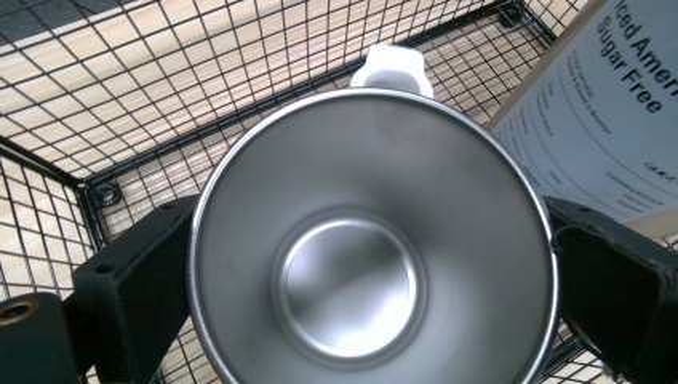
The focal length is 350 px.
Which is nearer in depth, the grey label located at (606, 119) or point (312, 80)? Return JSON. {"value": "grey label located at (606, 119)"}
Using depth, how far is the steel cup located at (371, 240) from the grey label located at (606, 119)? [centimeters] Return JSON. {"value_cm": 7.7}
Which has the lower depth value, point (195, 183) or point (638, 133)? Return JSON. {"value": "point (638, 133)"}
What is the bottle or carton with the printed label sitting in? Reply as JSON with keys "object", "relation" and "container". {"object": "labelled container", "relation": "in", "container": "black wire basket"}
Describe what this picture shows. A wrist camera looks down into an empty metal cup held between black gripper fingers, over a black wire basket that also holds a container with a printed label.
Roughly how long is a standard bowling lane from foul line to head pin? It's about 18.3 metres, or 60 feet.
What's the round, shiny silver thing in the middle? It's a stainless steel cup seen from above.
